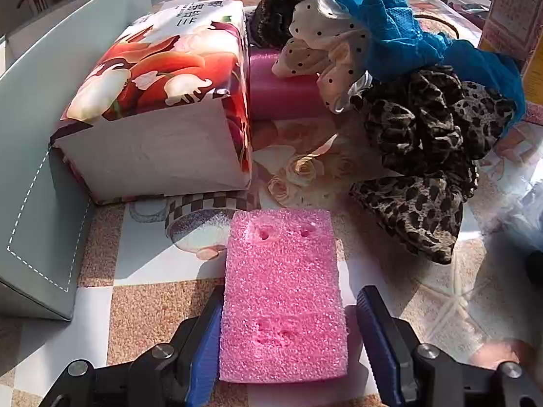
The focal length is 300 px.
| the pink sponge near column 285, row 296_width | 4.2 cm |
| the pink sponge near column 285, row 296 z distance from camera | 10.6 cm |
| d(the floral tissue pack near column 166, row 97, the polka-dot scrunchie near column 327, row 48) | 9.5 cm |
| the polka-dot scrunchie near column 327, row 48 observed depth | 14.8 cm |
